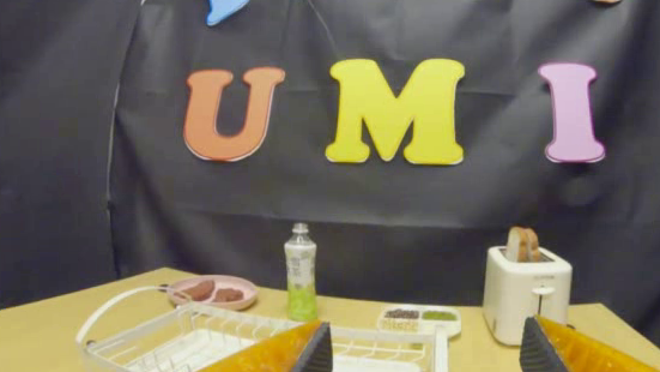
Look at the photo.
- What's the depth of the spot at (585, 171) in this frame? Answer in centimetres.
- Around 73.3 cm.
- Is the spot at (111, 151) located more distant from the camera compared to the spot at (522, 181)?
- Yes.
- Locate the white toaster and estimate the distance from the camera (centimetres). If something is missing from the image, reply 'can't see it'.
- (527, 292), 52.6 cm
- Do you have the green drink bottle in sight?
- Yes.
